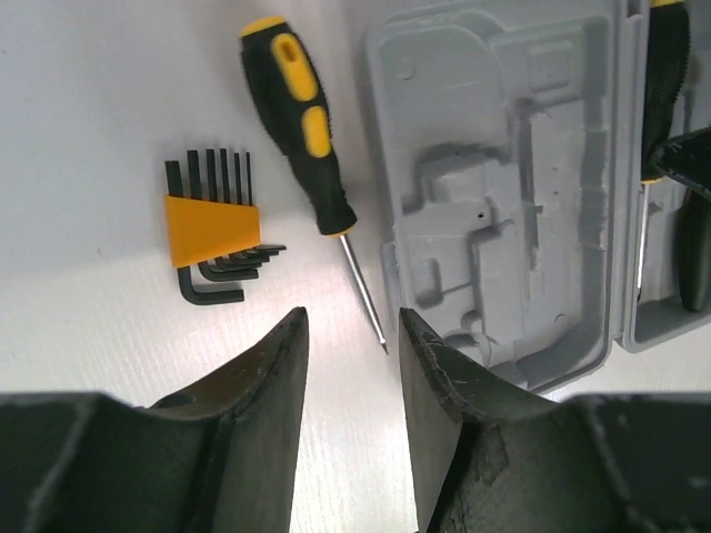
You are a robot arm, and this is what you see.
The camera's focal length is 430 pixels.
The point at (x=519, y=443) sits 0.046 metres from the camera.
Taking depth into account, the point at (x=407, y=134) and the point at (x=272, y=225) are 0.072 metres apart.
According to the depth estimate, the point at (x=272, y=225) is 0.188 metres from the camera.
